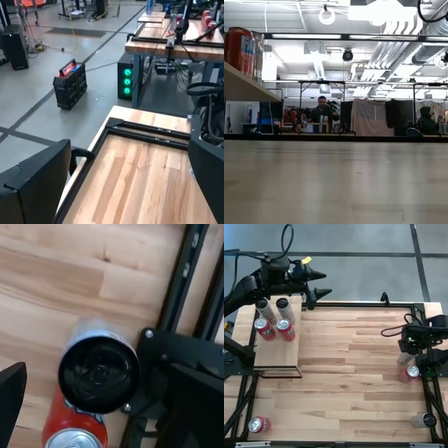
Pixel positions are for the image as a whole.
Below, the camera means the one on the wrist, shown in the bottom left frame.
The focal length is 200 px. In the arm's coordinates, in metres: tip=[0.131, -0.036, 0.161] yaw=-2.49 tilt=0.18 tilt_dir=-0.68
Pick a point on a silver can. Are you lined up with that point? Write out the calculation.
Silver can: pixel (98, 373)
Spot straight below the gripper: (101, 358)
Error right in the picture ≈ -0.001 m
Error up in the picture ≈ -0.010 m
Picture right, in the arm's axes = (cos(yaw), sin(yaw)) = (cos(-2.49), sin(-2.49)) = (-0.795, -0.606)
Picture up, in the arm's axes = (-sin(yaw), cos(yaw)) = (0.606, -0.795)
Move = error right * picture right + error up * picture up = -0.001 * (-0.795, -0.606) + (-0.010) * (0.606, -0.795) = (-0.005, 0.009) m
Goal = tip + move = (0.131, -0.036) + (-0.005, 0.009) = (0.126, -0.027) m
Length of the move = sqrt((-0.005)^2 + 0.009^2) = 0.010 m
Lined up (within 0.02 m)? 0.010 < 0.02, so yes
